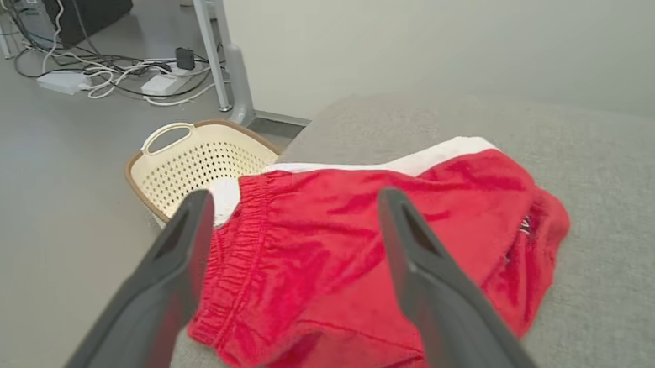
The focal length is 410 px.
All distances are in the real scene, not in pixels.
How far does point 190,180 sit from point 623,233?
0.705 m

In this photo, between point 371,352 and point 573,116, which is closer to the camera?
point 371,352

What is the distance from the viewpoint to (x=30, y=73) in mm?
1439

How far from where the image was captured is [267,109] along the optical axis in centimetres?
97.9

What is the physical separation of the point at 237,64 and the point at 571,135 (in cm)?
73.9

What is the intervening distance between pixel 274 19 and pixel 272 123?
28.9 centimetres

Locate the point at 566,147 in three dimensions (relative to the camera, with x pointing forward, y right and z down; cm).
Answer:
(33.1, 18.9, -2.9)

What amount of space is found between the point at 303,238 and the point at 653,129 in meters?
0.315

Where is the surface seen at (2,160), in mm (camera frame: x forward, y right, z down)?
(1030, -865, -61)

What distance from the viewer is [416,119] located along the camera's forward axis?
1.276ft

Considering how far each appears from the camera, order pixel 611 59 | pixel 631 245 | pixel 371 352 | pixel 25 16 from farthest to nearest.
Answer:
pixel 25 16, pixel 611 59, pixel 631 245, pixel 371 352

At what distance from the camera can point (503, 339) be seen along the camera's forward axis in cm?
6.6

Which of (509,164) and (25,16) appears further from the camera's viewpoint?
(25,16)

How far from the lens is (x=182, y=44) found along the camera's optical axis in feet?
4.807

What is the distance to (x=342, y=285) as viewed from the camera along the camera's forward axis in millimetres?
201

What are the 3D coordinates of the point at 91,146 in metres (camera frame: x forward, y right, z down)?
(1.044, -0.621, -0.098)

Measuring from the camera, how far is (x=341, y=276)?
207mm

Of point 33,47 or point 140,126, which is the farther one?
point 33,47

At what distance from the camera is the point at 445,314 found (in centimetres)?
7.2

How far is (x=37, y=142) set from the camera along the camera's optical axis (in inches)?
42.71

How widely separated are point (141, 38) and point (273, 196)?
1.583 meters

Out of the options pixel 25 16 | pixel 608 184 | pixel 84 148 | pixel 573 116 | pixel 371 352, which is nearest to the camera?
pixel 371 352

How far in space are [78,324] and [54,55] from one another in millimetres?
1290
